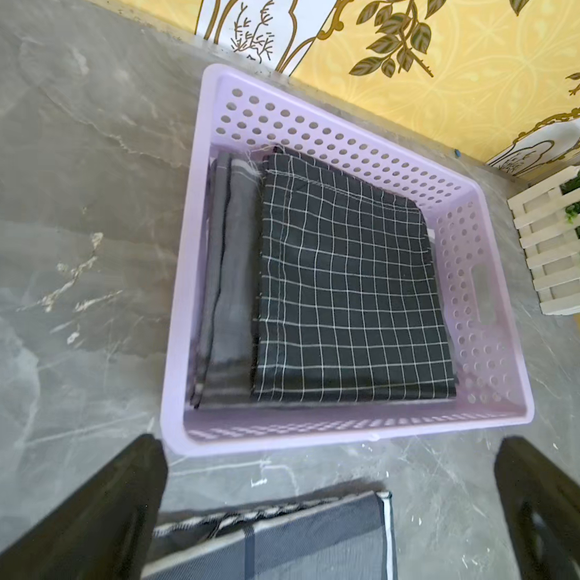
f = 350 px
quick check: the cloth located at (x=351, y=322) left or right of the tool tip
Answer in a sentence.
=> In this image, the cloth located at (x=351, y=322) sits on the gripper's right.
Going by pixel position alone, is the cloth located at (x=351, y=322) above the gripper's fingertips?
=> Yes.
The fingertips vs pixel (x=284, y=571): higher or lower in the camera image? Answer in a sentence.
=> The fingertips are higher in the camera image.
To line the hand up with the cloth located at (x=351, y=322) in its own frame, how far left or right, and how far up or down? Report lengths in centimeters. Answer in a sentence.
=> The alignment correction needed for the cloth located at (x=351, y=322) in the gripper's frame is 2.5 cm right and 10.4 cm down.
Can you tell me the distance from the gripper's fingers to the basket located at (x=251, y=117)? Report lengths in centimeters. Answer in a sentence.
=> Measured from the fingertips, the basket located at (x=251, y=117) is 28.1 cm away.
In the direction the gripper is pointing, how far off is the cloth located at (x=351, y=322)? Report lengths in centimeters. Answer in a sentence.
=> The axial distance from the jaws to the cloth located at (x=351, y=322) is 19.6 cm.
